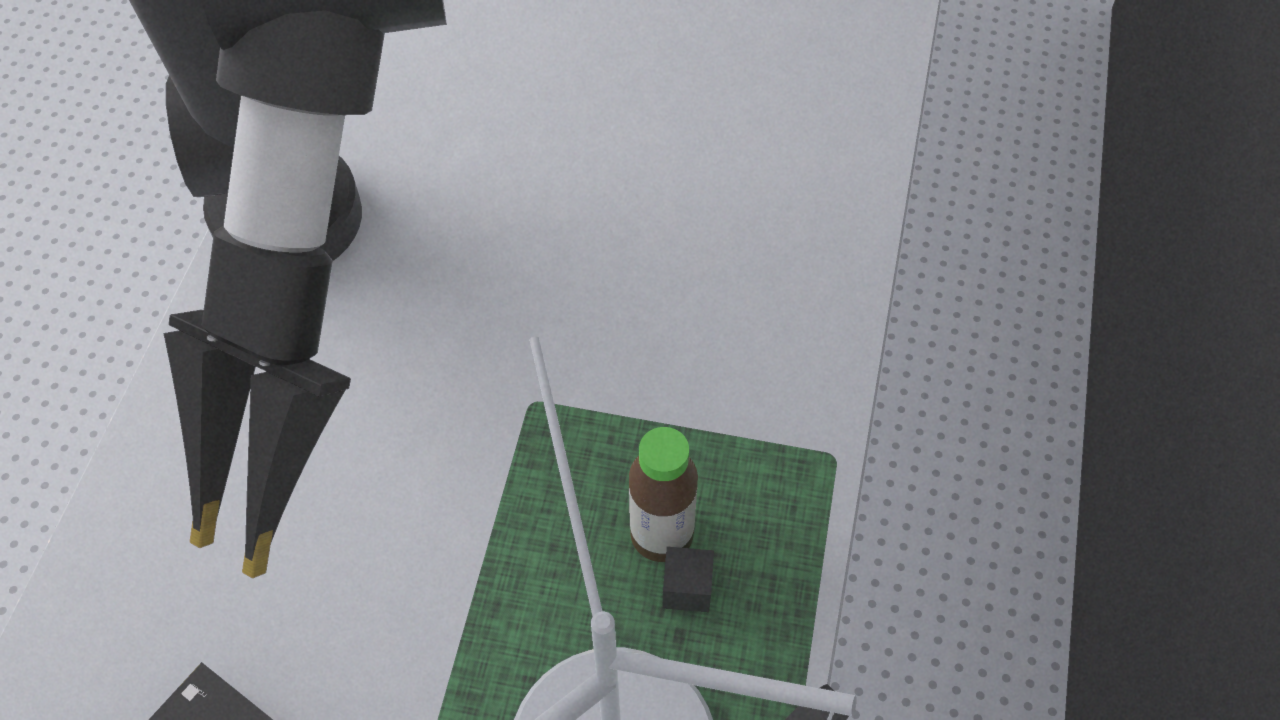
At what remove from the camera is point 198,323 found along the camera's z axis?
2.048 feet

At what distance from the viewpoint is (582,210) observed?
40.34 inches

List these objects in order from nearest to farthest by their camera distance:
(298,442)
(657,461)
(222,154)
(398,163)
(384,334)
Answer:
(298,442) < (657,461) < (222,154) < (384,334) < (398,163)

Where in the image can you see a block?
(688, 579)

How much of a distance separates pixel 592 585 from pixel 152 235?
132.6cm

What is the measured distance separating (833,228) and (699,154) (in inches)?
5.02

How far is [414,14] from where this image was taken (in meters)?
0.552

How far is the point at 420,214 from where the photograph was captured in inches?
40.29

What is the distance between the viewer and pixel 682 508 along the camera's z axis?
0.805m

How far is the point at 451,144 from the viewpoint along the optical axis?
1.061m

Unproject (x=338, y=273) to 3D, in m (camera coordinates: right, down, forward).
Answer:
(-0.231, -0.066, 0.994)

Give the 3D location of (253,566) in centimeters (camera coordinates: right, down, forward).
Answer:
(-18.9, 10.1, 63.4)

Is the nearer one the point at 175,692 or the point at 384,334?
the point at 175,692

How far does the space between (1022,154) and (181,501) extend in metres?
1.330

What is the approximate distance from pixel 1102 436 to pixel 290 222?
1.165 metres

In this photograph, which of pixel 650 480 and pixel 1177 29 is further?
pixel 1177 29

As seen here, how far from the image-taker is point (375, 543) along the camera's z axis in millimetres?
878

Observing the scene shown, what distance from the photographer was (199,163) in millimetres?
889
